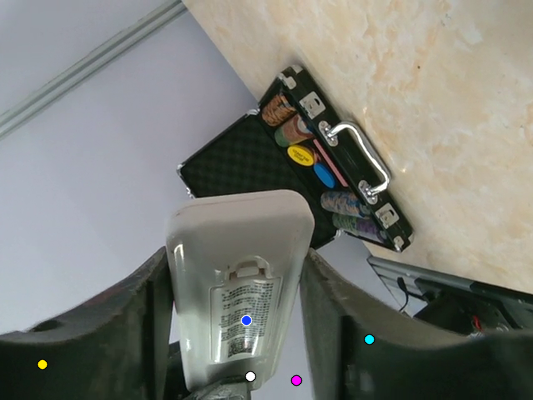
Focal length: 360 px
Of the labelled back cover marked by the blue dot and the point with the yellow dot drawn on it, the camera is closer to the point with the yellow dot drawn on it.
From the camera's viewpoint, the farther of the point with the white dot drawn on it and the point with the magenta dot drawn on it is the point with the magenta dot drawn on it.
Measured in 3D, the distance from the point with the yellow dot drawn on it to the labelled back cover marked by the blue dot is 9 cm.
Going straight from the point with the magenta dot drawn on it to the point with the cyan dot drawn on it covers 84 cm.
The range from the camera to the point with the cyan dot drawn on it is 6 cm.
